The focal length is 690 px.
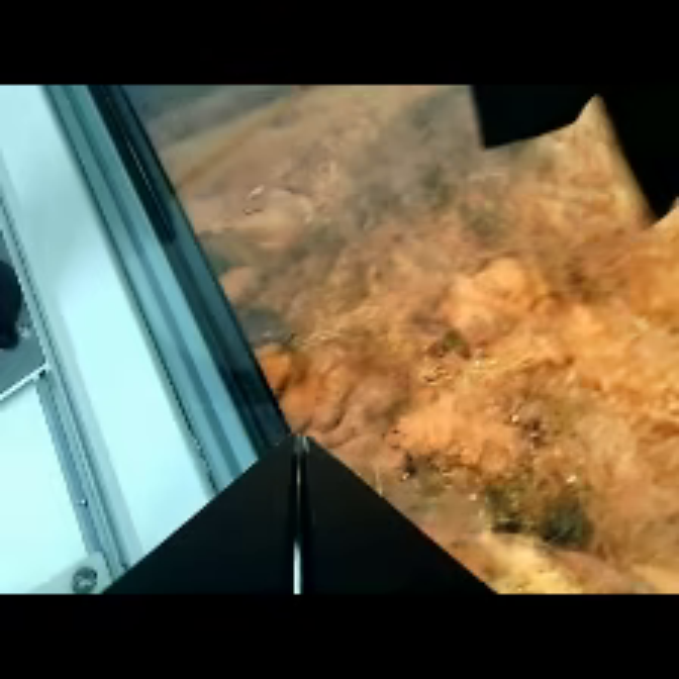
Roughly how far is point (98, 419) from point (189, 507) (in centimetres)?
12.6

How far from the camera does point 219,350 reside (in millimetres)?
570

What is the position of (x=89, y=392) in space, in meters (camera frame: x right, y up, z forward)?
(-0.179, -0.014, 0.608)

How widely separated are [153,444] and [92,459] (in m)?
0.06

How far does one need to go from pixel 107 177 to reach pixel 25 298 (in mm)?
140

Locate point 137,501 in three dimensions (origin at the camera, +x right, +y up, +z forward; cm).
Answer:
(-12.3, -9.9, 54.8)

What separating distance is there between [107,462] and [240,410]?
125 millimetres

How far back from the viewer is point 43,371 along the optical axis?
633mm

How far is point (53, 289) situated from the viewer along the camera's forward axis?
0.66 meters

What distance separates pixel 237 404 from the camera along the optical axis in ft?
1.79

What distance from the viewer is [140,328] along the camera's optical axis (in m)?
0.61

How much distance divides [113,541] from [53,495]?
0.248ft

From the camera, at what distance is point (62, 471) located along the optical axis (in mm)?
586

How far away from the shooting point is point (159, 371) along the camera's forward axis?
583 mm

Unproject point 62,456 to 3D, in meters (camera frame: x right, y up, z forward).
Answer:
(-0.198, -0.068, 0.593)

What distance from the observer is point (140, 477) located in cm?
55.4

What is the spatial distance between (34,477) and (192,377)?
0.16 metres

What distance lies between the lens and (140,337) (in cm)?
60.6
